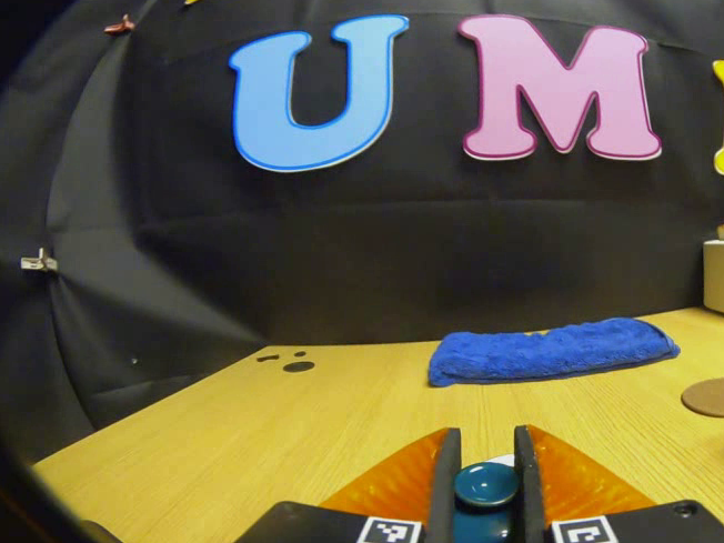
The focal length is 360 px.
Which is the more faraway one, point (712, 474) or point (289, 158)?
point (289, 158)
How far does the camera sit from the blue towel at (552, 351)? (in inches) Round it.
17
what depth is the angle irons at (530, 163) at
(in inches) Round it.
Not in this picture
